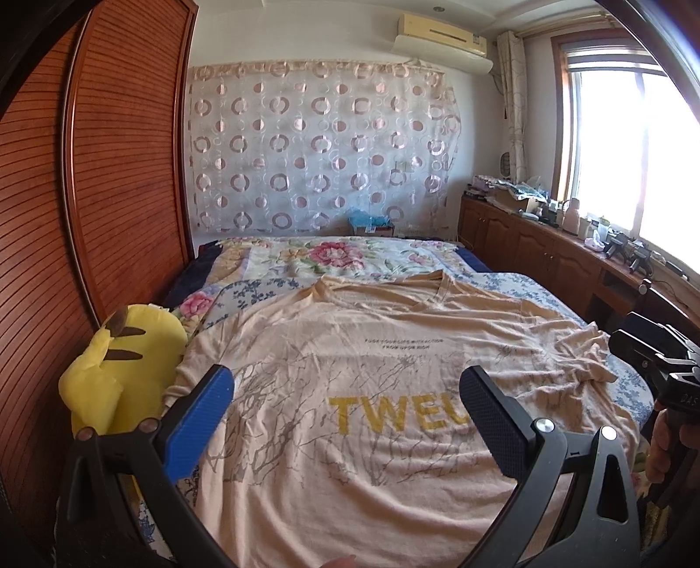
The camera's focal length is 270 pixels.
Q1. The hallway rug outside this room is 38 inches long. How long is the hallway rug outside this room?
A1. The hallway rug is 38 inches long.

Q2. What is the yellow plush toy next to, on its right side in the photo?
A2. The T-shirt on the bed

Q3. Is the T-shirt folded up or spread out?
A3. The T-shirt is spread out.

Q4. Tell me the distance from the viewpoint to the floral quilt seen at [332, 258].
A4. The floral quilt seen at [332, 258] sits about 4.1 ft away.

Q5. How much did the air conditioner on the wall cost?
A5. Can't tell from the photo

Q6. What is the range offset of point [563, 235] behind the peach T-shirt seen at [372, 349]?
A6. Roughly 2.8 ft.

